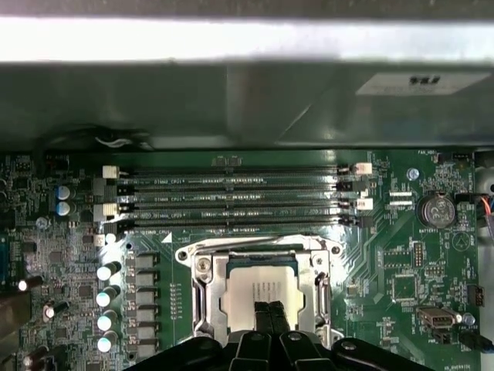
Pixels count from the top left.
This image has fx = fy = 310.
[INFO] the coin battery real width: 0.024 m
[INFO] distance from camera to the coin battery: 0.190 m
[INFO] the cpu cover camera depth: 0.181 m
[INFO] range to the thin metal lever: 0.185 m
